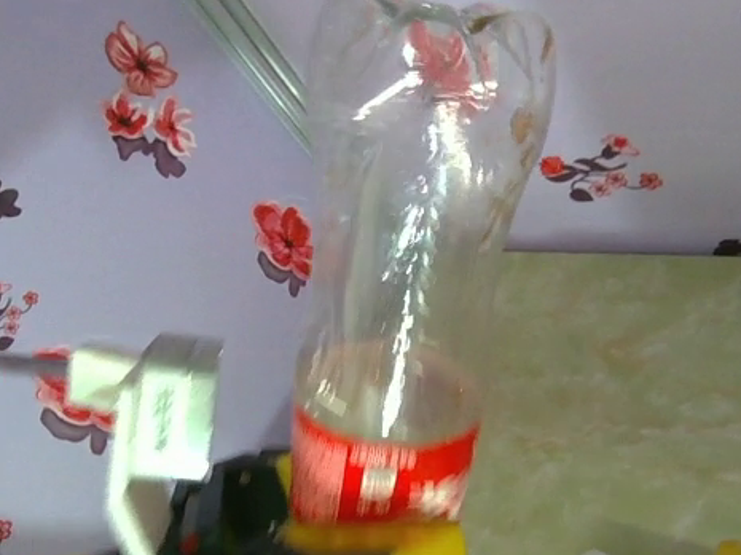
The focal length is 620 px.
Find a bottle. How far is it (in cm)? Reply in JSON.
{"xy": [429, 96], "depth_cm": 16.4}
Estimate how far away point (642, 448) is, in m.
0.49
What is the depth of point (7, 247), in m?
0.54
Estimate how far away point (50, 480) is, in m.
0.58
